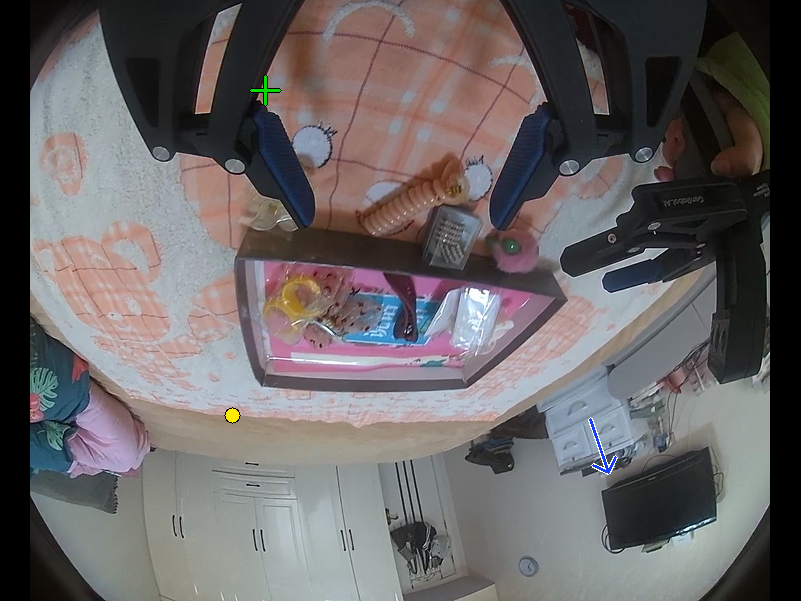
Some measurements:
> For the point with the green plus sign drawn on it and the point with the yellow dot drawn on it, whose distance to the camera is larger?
the point with the yellow dot drawn on it
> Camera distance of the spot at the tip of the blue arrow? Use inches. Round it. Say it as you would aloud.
forty-three inches
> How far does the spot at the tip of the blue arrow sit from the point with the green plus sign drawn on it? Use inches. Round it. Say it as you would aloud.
seventy-eight inches
